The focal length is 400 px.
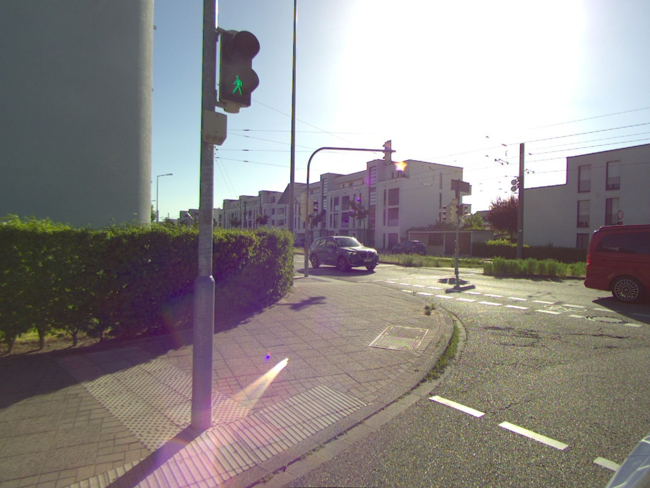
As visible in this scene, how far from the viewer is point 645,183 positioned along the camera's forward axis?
29514mm

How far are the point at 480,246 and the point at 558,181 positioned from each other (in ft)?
28.9

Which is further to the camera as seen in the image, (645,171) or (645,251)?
(645,171)

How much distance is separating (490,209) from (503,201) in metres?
3.02

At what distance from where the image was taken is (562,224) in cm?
3529

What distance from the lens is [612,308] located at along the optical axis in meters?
8.31

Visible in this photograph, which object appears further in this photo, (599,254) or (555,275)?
(555,275)

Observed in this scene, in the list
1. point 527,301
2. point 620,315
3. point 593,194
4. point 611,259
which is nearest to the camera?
point 620,315

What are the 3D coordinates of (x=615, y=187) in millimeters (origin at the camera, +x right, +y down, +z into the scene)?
(24797, -4417, 31404)

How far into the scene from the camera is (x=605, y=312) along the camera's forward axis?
26.3ft

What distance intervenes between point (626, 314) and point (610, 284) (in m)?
2.59

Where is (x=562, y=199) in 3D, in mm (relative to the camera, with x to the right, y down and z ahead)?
(22881, -3904, 35340)

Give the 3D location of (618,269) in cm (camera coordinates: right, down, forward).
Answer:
(775, 62, 971)

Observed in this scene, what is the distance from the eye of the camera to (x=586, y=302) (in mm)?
9320

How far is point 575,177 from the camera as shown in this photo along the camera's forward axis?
1347 inches

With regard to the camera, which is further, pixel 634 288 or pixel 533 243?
pixel 533 243

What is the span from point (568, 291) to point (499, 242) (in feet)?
90.9

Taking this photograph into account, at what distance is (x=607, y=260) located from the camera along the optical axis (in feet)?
32.7

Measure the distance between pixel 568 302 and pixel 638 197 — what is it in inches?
1136

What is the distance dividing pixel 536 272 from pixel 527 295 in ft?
20.2

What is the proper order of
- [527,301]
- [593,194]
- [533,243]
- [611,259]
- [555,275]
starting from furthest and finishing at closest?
[533,243] → [593,194] → [555,275] → [611,259] → [527,301]

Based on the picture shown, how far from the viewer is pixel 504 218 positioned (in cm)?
4380

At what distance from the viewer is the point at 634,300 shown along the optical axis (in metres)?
9.42
